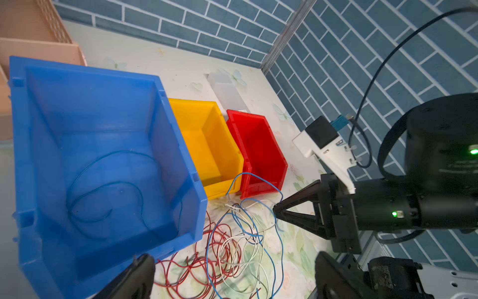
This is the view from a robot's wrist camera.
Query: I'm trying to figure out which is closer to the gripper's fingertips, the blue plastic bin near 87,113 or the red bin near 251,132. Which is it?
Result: the blue plastic bin
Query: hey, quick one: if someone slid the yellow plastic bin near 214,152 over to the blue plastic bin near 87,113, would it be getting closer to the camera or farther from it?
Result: closer
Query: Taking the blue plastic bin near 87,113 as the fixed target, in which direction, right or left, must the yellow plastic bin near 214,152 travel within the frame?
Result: left
